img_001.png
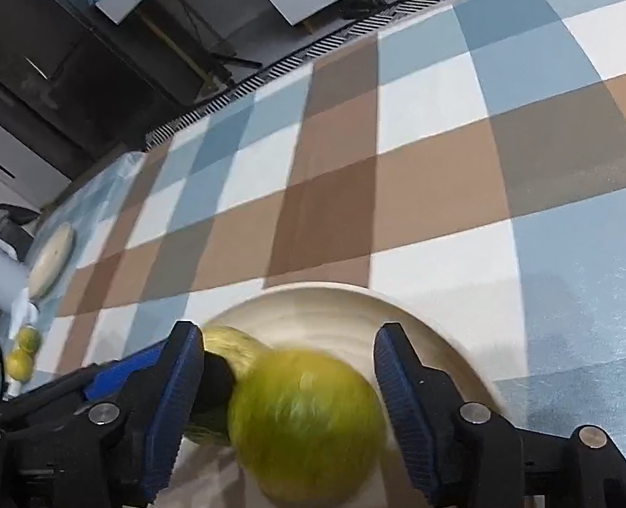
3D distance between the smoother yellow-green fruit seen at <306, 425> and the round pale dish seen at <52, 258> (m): 0.88
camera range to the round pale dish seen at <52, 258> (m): 0.79
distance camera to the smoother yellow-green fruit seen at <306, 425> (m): 0.12
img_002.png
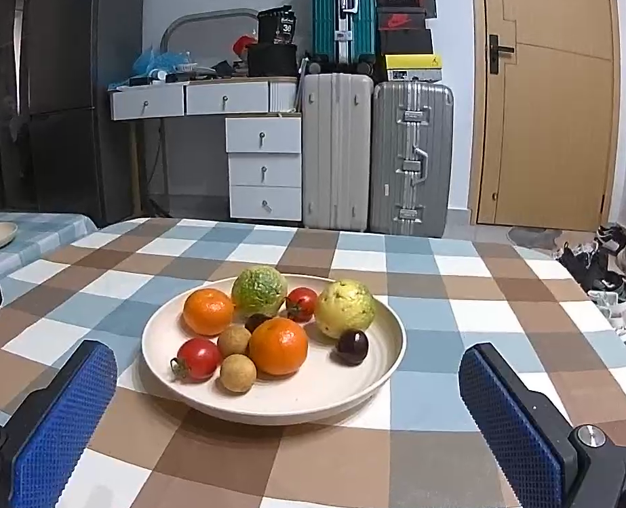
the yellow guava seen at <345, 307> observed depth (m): 0.32
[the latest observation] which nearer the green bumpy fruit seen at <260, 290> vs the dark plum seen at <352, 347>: dark plum
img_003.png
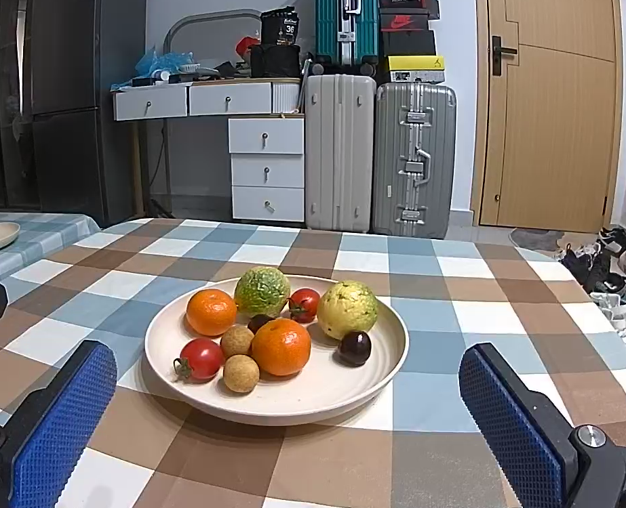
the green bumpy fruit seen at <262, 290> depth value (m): 0.35
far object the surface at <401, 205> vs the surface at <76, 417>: surface at <401, 205>
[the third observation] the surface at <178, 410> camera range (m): 0.26
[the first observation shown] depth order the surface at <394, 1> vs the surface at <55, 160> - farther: surface at <55, 160>
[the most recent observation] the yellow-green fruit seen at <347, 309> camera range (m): 0.32
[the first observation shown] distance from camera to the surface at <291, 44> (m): 1.62
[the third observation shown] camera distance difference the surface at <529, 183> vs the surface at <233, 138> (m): 0.34
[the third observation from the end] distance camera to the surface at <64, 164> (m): 2.53
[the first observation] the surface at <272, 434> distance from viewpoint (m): 0.12
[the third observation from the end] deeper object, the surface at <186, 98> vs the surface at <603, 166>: surface at <186, 98>
